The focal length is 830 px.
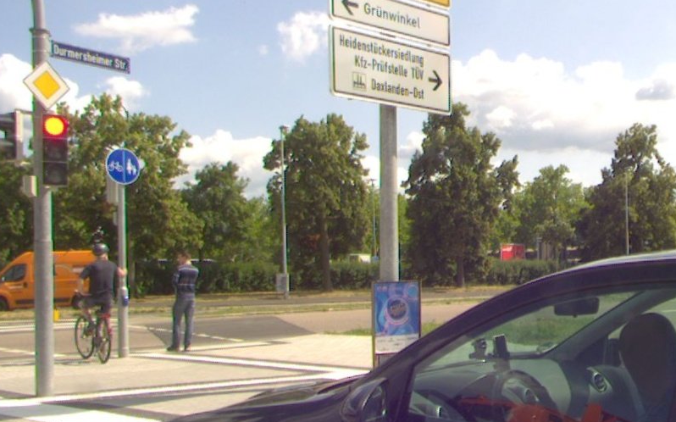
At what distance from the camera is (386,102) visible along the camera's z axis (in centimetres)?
1046

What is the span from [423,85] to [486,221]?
4067cm

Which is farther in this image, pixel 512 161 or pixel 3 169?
pixel 3 169

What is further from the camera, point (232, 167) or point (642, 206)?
point (642, 206)

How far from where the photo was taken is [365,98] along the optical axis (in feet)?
33.7

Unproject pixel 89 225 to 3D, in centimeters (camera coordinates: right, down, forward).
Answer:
(-1221, 80, 4545)

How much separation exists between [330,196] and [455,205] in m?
8.65

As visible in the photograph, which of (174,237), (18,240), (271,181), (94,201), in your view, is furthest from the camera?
(18,240)

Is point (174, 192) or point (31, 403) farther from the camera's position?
point (174, 192)

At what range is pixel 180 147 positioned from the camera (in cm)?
4489

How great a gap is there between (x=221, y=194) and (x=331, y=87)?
4037 centimetres

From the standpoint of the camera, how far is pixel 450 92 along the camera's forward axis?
11.1 metres

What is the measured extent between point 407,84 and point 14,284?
95.6 ft

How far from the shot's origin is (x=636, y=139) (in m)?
63.8

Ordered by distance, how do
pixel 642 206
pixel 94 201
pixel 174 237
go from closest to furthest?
pixel 94 201, pixel 174 237, pixel 642 206

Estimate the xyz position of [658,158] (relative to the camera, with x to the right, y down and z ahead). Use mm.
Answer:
(25855, -4282, 64336)

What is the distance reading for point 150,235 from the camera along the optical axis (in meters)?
46.5

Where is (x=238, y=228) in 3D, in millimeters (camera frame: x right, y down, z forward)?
(-5625, 1038, 51482)

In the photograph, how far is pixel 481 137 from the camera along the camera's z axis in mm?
53406

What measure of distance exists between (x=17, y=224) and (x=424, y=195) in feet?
77.7

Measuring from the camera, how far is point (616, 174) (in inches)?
2531

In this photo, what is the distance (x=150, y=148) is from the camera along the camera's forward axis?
42.9 metres

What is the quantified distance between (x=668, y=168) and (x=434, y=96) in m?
59.1
